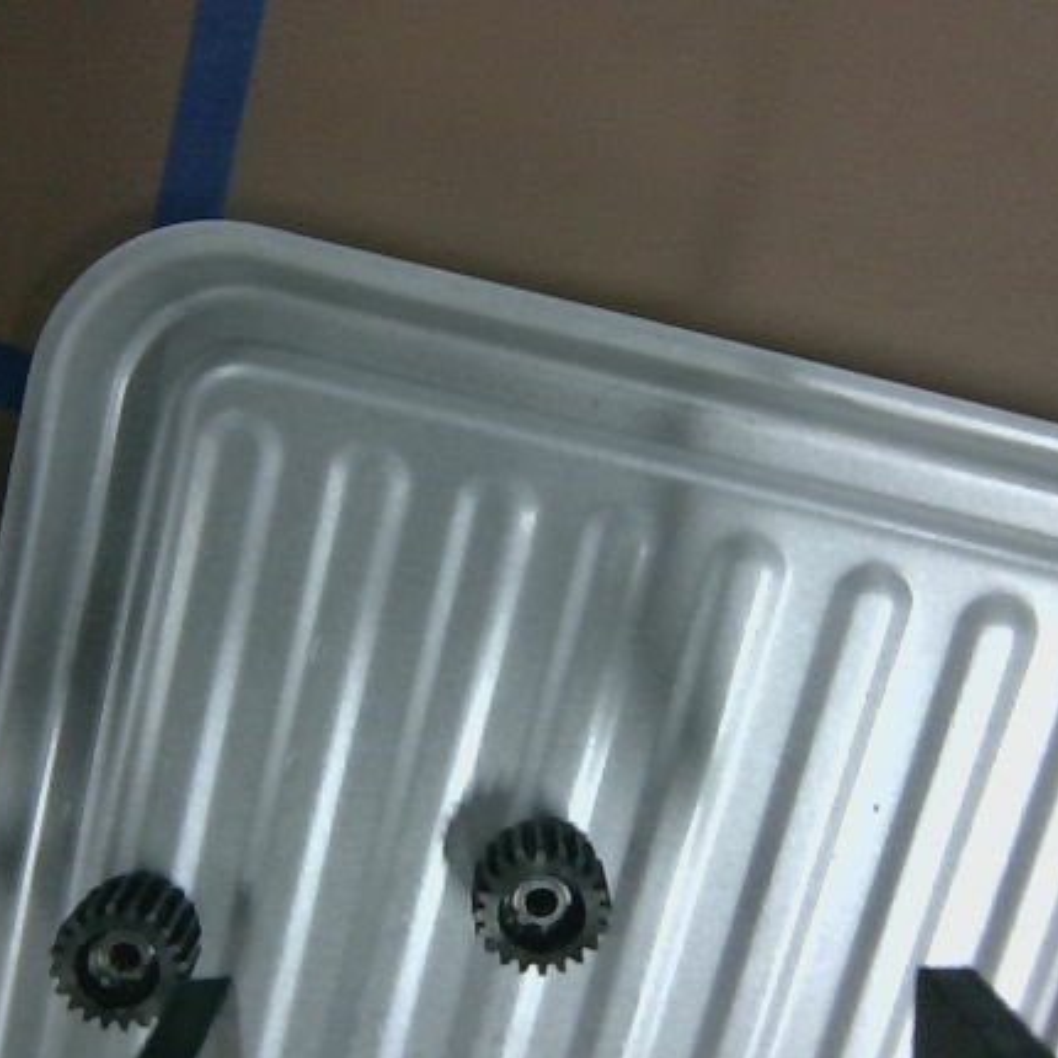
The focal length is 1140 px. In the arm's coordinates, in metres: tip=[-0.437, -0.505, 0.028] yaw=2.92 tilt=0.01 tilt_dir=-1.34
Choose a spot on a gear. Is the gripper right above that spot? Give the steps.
Gear: at (542, 896)
Going straight down, the gripper lands at: (562, 956)
Offset right in the picture ≈ -0.003 m
Offset up in the picture ≈ 0.008 m
Picture right, in the arm's axes = (cos(yaw), sin(yaw)) = (cos(2.92), sin(2.92)) = (-0.976, 0.220)
Picture up, in the arm's axes = (-sin(yaw), cos(yaw)) = (-0.220, -0.976)
Move = offset right × picture right + offset up × picture up = -0.003 × (-0.976, 0.220) + 0.008 × (-0.220, -0.976) = (0.001, -0.008) m
Target = tip + move = (-0.437, -0.505) + (0.001, -0.008) = (-0.436, -0.513) m
Distance to move = √(0.001² + (-0.008)²) = 0.008 m
Lined up (within 0.02 m)? 0.008 < 0.02, so yes
